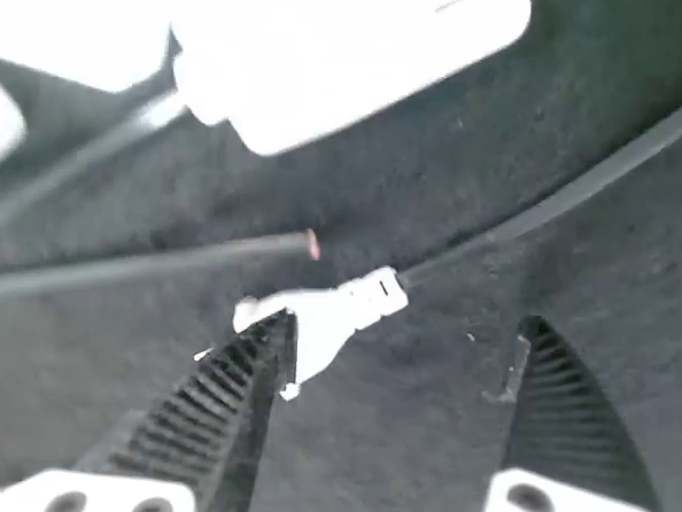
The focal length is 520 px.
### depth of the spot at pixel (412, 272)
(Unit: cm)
12.8 cm.

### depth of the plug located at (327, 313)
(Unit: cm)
13.5 cm.

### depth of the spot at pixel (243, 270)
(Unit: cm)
12.9 cm.

